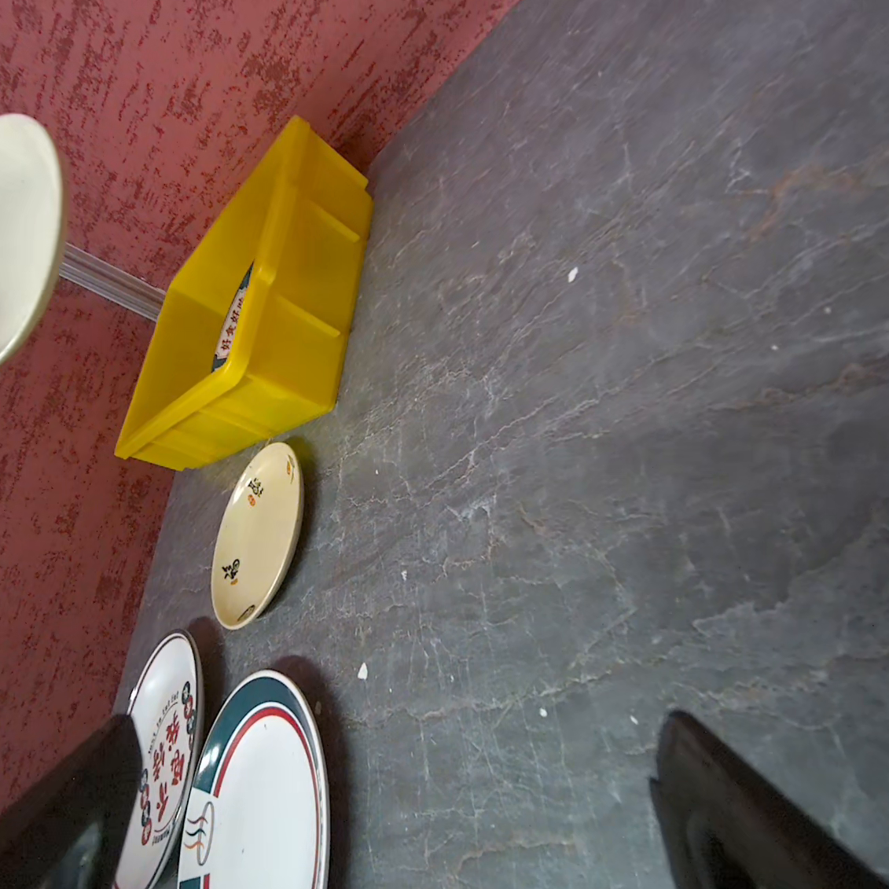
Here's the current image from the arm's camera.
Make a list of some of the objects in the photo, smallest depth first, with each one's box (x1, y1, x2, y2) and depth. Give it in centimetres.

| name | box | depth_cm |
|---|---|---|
| yellow plastic bin | [116, 117, 373, 470] | 44.1 |
| cream oval plate | [211, 443, 303, 629] | 47.8 |

